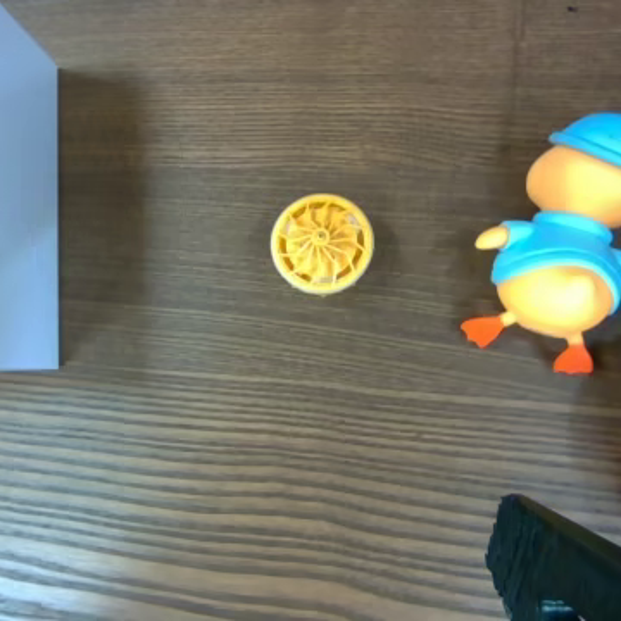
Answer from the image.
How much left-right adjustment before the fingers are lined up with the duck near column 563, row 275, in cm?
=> 14 cm to the right
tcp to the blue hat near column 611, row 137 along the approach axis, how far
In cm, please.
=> 18 cm
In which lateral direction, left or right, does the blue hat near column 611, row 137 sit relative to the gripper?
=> right
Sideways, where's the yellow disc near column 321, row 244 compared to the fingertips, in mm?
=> 45 mm to the right
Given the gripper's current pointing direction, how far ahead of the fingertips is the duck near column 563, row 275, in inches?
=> 6 in
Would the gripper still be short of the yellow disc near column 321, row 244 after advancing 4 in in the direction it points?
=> yes
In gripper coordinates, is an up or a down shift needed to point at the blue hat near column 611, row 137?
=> up
